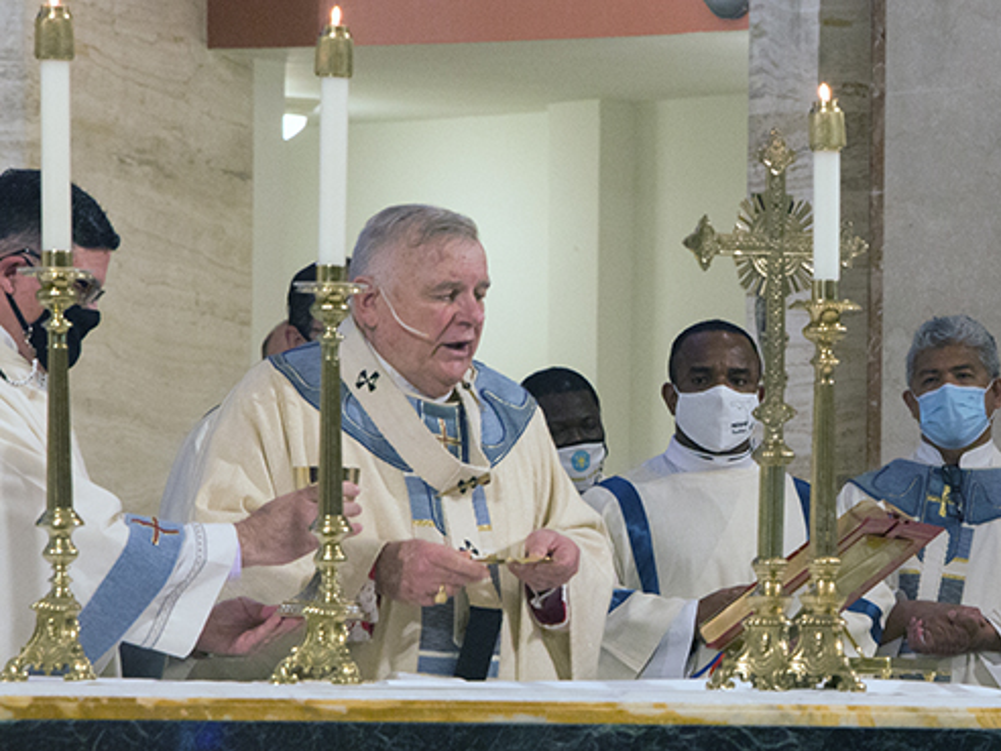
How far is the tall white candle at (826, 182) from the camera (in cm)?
599.6
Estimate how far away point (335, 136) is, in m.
5.668
